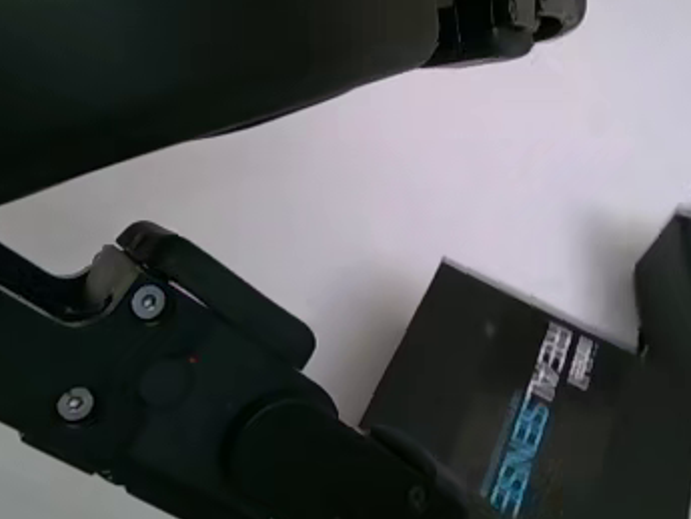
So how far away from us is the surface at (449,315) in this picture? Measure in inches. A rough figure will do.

9 in.

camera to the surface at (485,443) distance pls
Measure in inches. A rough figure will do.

9 in.

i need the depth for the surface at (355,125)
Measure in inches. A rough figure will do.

13 in.

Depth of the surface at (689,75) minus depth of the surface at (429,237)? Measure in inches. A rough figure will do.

3 in.

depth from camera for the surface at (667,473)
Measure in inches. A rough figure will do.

9 in.

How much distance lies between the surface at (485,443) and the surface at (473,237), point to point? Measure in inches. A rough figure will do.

4 in.

